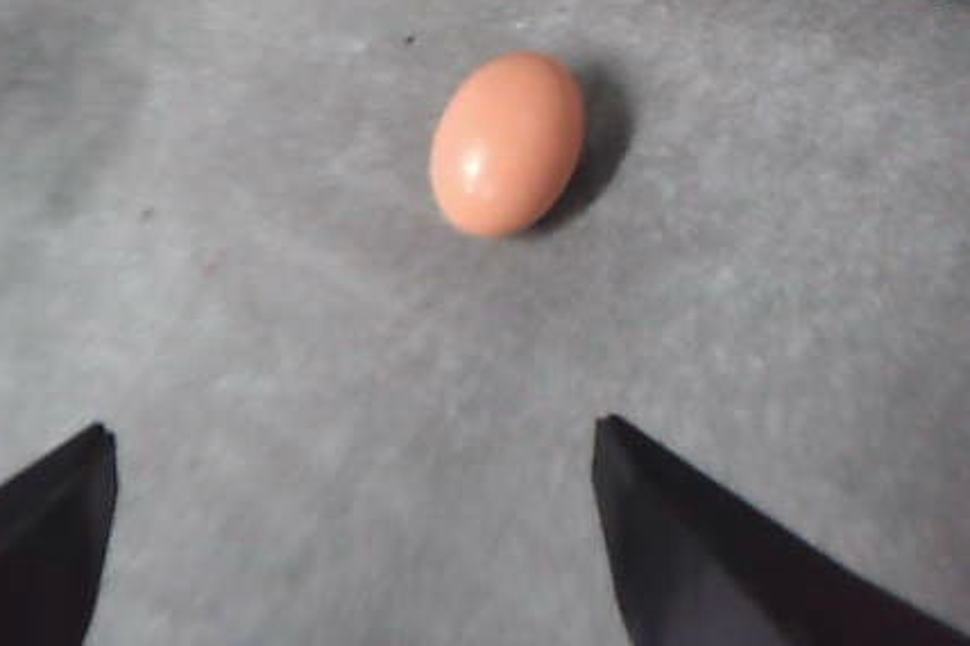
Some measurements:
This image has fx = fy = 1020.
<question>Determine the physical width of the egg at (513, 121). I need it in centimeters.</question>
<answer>4.4 centimeters</answer>
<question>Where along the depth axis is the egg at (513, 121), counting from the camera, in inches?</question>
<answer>11.8 inches</answer>
